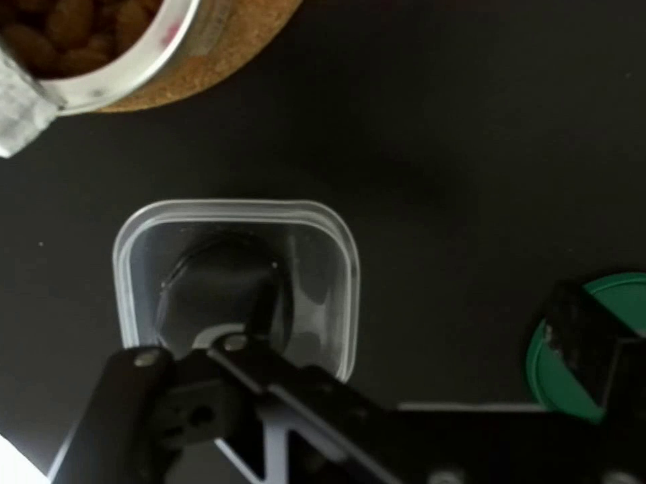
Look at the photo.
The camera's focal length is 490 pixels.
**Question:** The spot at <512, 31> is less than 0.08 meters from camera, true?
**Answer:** no

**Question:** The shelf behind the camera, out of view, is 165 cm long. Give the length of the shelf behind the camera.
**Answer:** 165 cm

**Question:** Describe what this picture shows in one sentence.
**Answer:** A gripper's dark parts reach over a black surface holding a clear square plastic container, with a round green object at the right and a container of brown, nut-like pieces on a cork mat at the top left.

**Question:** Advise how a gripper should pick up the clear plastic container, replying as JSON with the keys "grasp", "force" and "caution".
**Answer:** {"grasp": "pinch one side wall at the rim", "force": "gentle", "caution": "thin plastic may flex or slip"}

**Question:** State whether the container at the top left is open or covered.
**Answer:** It is open at the top.

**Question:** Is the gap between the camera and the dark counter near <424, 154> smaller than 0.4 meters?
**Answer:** yes

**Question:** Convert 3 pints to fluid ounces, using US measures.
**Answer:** 48 US fluid ounces

